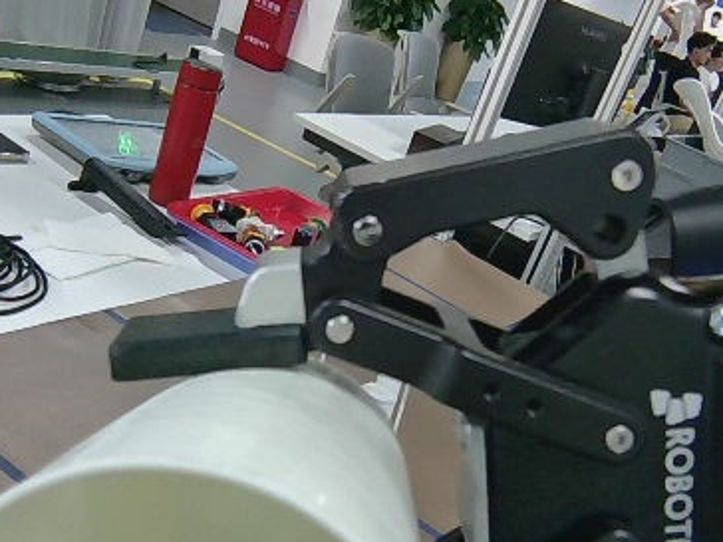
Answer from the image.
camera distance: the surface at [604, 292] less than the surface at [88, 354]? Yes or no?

Yes.

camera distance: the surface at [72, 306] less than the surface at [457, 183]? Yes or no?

No.

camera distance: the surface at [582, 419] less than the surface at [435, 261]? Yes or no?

Yes.

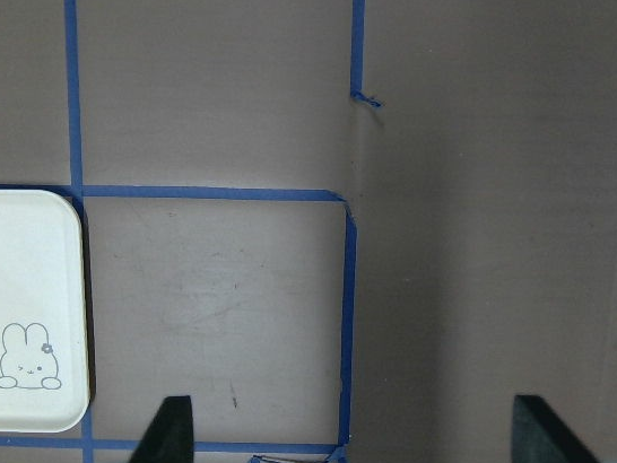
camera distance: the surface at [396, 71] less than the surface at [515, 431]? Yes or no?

No.

